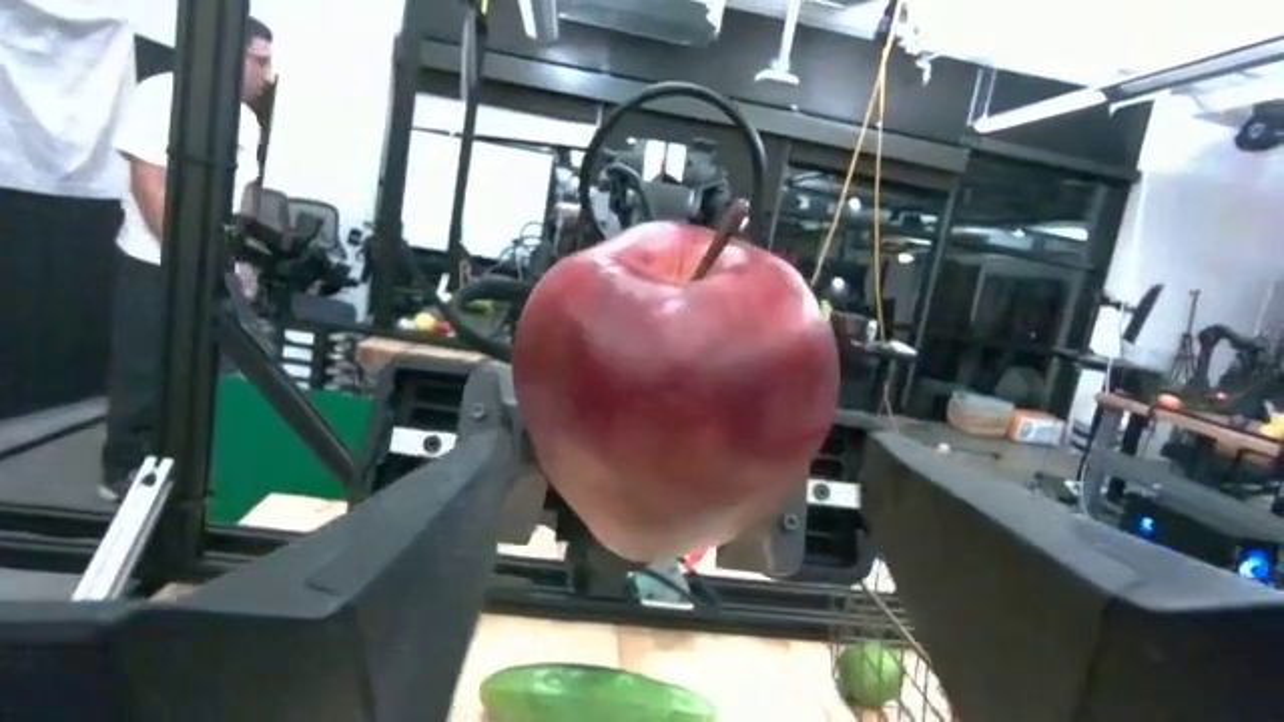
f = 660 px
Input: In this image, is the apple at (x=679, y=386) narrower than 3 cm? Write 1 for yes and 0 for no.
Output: 0
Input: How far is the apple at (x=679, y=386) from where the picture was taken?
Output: 10.9 cm.
